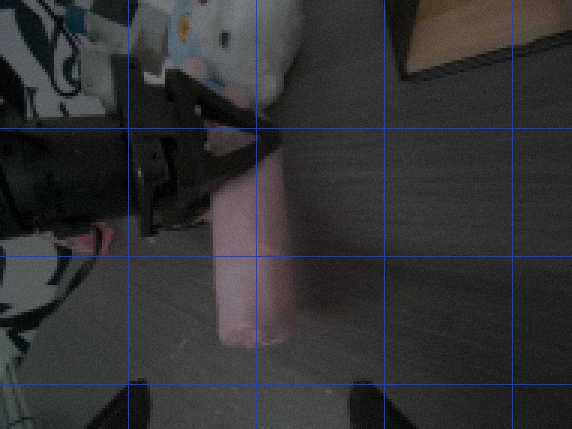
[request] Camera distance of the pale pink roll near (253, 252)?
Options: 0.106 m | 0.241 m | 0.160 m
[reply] 0.160 m
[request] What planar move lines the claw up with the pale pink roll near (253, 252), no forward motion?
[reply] left by 0.002 m, up by 0.009 m
